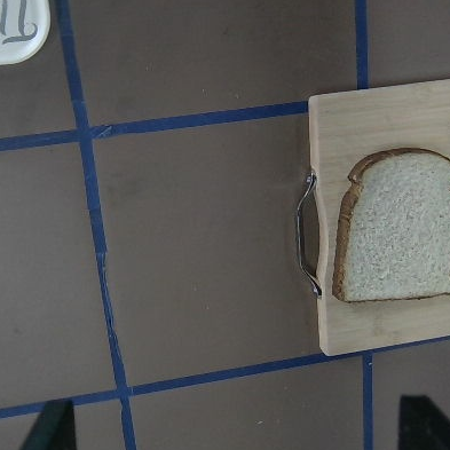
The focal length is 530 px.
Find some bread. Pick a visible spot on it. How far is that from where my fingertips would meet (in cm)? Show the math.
Where the fingertips would meet: at (233, 413), depth ~ 16.0 cm
Bread: at (401, 205), depth ~ 45.2 cm
Ahead = object depth - fingertip depth = 45.2 - 16.0 = 29.2 cm
Right of the fingertips ~ 16.3 cm
Down from the fingertips ~ -6.7 cm
Distance = sqrt(ahead**2 + right**2 + down**2) = sqrt(29.2**2 + 16.3**2 + (-6.7)**2) = 34.1 cm
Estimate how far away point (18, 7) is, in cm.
39.6
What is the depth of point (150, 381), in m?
0.492
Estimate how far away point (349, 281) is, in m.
0.464
